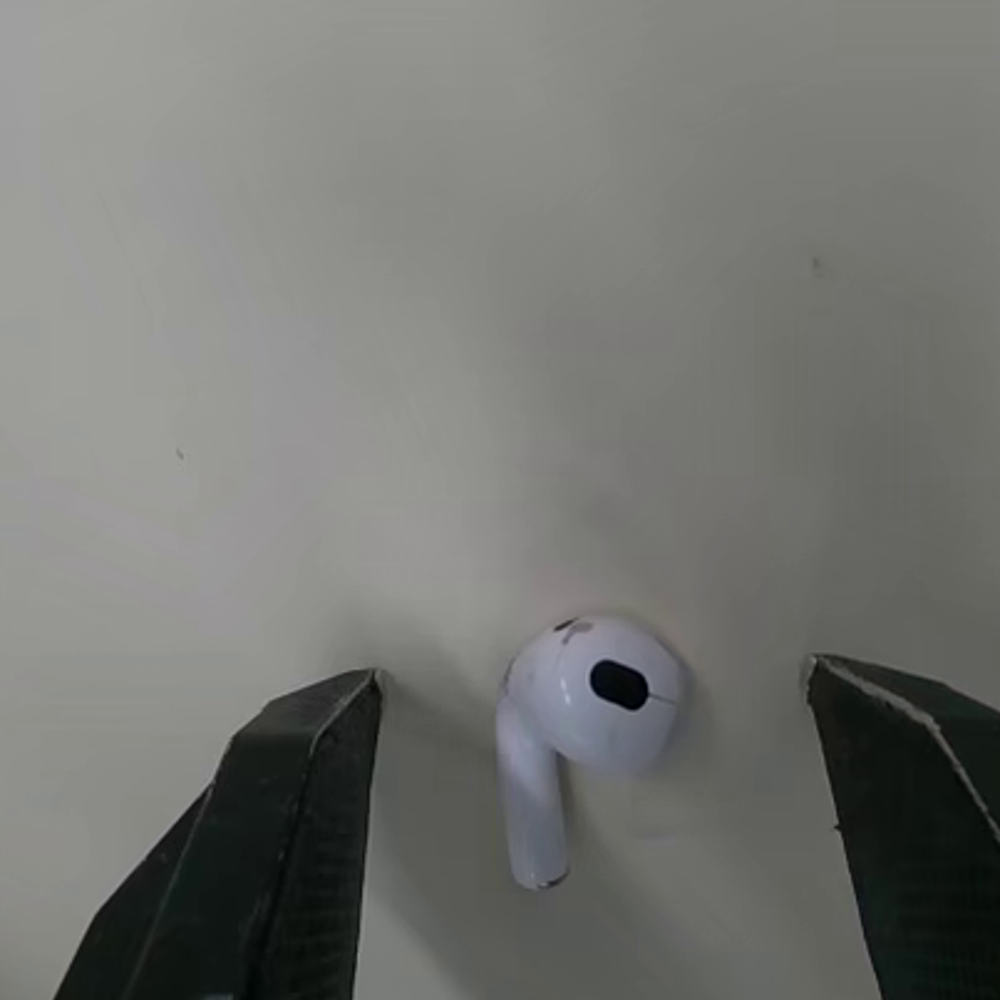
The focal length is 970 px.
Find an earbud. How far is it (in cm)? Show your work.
Location: (591, 696)
Endpoints: (505, 812), (646, 630)
Span in pixels = √((646 - 505)² + (812 - 630)²) = 230 px
Physical span ≈ 2.5 cm
Depth = focal length × physical span / span in pixels = 970 × 2.5 / 230 = 10.5 cm
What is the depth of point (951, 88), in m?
0.087
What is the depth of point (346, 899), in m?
0.087
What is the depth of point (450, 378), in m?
0.097
